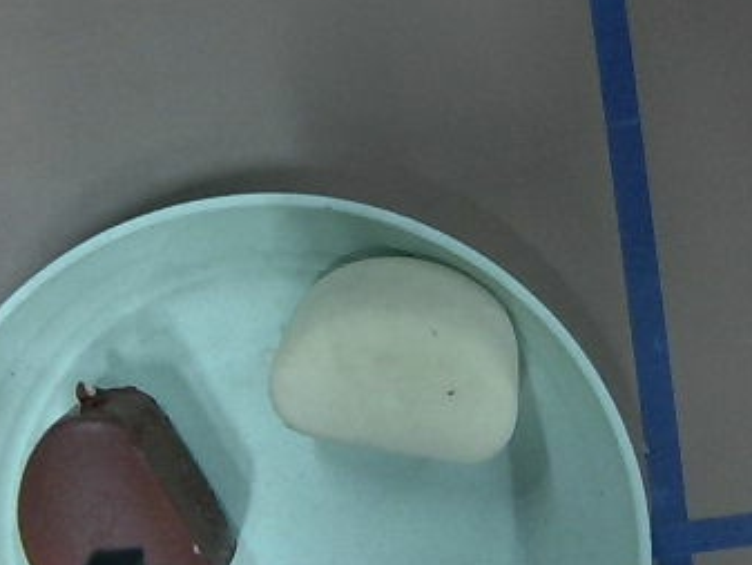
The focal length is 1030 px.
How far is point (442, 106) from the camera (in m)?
0.29
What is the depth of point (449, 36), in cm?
28.8
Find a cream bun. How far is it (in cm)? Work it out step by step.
Pixel: (396, 356)
Edge pixels: (285, 332), (519, 378)
Span in the image = sqrt((519 - 285)^2 + (378 - 332)^2) = 238 px
Actual span: about 5.9 cm
Distance from the camera = focal length * actual span / span in the image = 1030 * 5.9 / 238 = 25.5 cm
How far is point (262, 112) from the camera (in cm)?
28.9
